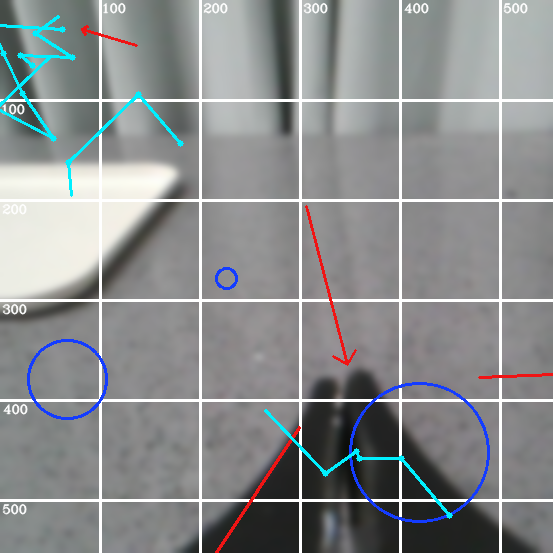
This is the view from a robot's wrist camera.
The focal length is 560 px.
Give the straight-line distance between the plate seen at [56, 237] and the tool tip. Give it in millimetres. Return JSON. {"result_mm": 336}
